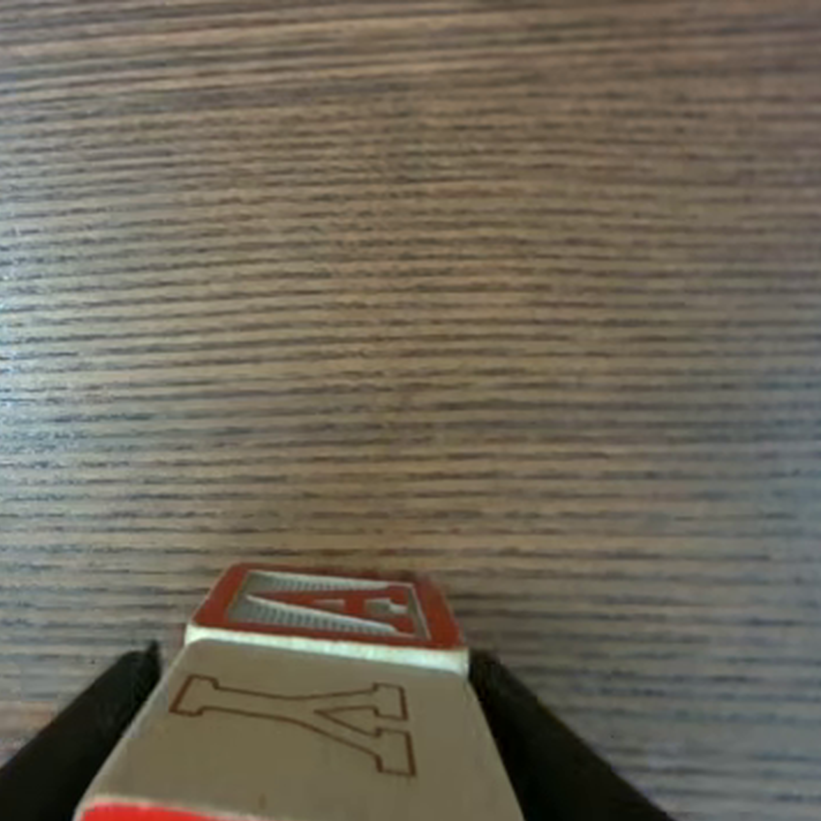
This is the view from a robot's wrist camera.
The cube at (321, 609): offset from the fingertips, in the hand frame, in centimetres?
right by 0.2 centimetres, then up by 1.5 centimetres, then back by 0.3 centimetres

